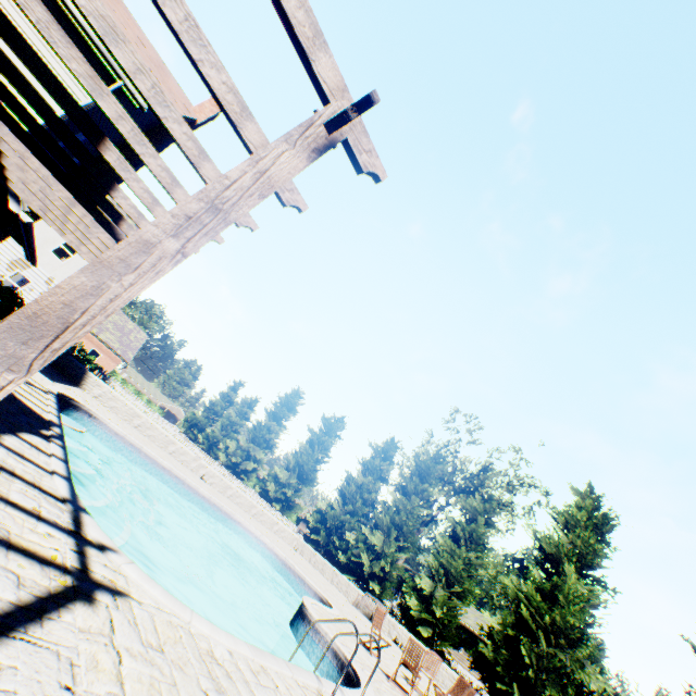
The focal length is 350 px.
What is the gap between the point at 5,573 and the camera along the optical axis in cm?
258

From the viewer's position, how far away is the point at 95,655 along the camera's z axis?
251 cm

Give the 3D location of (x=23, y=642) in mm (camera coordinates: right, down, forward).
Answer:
(-2028, 1838, 2174)

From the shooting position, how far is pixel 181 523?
15805mm

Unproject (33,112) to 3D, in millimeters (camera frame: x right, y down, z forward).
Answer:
(-7301, -5460, 8070)

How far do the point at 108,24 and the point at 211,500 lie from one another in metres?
17.8

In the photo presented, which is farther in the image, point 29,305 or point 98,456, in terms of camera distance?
point 98,456

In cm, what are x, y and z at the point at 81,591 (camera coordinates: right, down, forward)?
(-233, 213, 304)

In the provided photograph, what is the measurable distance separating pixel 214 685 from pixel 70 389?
14.4 m

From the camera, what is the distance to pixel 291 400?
42.9m

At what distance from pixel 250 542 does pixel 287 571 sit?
2.54m

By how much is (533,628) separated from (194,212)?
81.8 ft

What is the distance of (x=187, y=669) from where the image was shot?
3164 mm

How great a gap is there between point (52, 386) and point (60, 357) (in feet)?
22.0

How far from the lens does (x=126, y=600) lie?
343cm

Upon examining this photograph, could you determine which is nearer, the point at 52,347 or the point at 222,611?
the point at 52,347

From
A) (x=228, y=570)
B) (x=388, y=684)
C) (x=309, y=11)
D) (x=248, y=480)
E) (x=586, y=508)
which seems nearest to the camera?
(x=309, y=11)

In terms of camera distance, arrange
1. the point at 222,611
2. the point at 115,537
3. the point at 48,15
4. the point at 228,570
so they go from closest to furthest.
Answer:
1. the point at 48,15
2. the point at 115,537
3. the point at 222,611
4. the point at 228,570

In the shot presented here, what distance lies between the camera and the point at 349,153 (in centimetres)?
186

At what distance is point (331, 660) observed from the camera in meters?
8.22

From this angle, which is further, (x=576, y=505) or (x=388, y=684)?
(x=576, y=505)

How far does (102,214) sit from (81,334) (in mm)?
5930

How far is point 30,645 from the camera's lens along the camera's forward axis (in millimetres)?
2193
